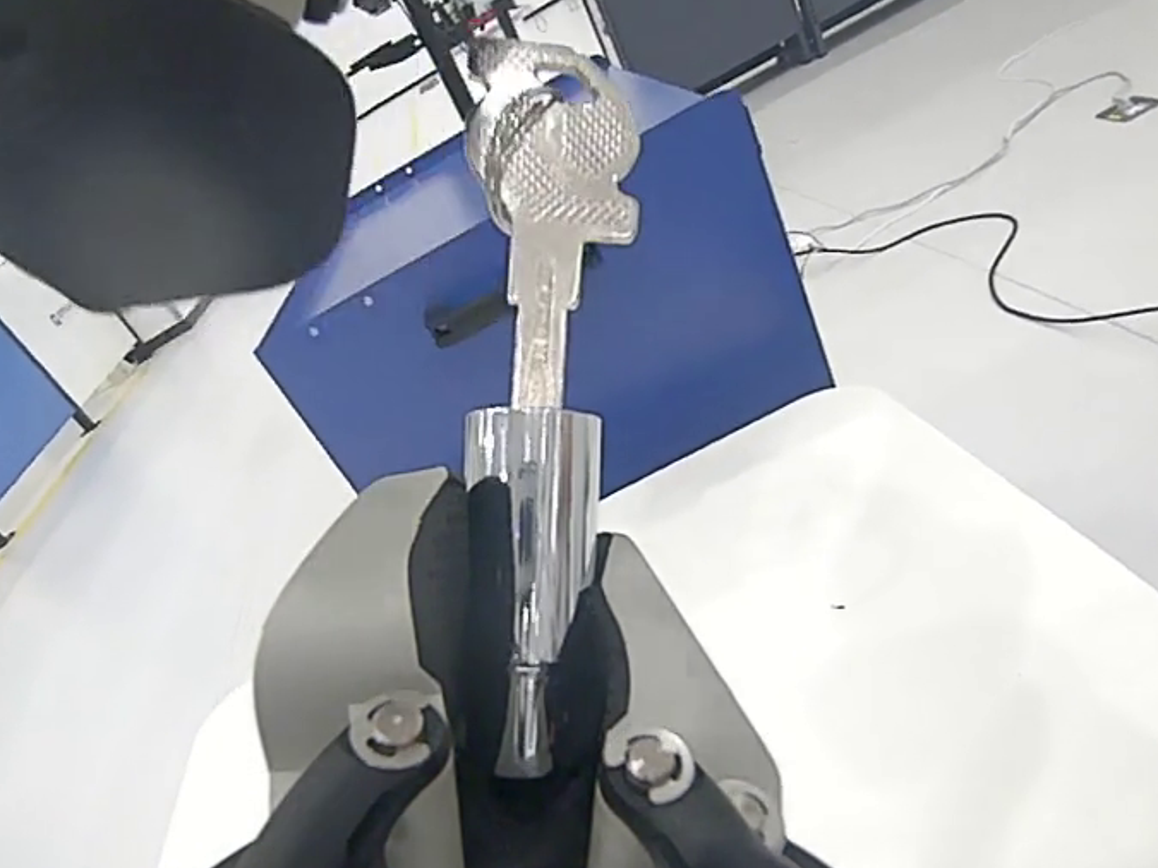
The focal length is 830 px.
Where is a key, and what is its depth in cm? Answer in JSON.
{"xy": [549, 160], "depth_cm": 11.7}
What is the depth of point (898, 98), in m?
2.834
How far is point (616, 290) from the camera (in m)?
0.623
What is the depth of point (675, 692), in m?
0.095
